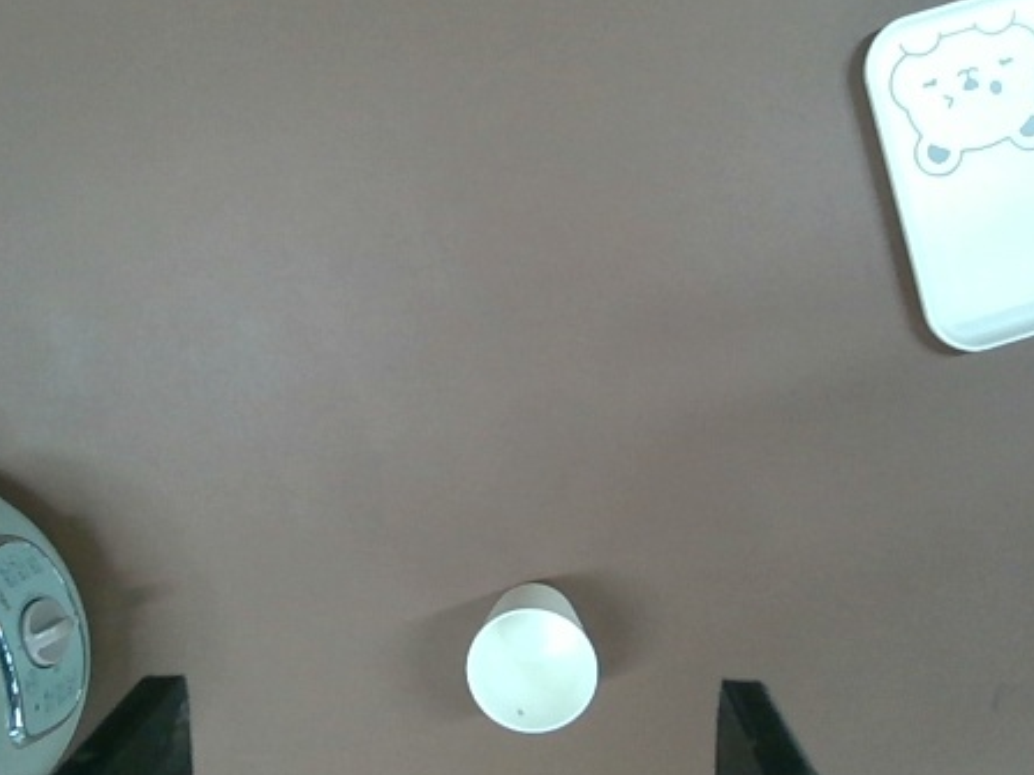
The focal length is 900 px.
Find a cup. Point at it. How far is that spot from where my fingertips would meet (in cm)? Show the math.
Where the fingertips would meet: pixel (453, 728), depth ≈ 16.4 cm
Cup: pixel (533, 660), depth ≈ 53.1 cm
Ahead = object depth − fingertip depth = 53.1 − 16.4 = 36.7 cm
Right of the fingertips ≈ 2.4 cm
Down from the fingertips ≈ 9.8 cm
Distance = √(ahead² + right² + down²) = √(36.7² + 2.4² + 9.8²) = 38.1 cm
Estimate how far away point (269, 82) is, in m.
0.584
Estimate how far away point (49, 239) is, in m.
0.593
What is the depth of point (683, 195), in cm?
58.9
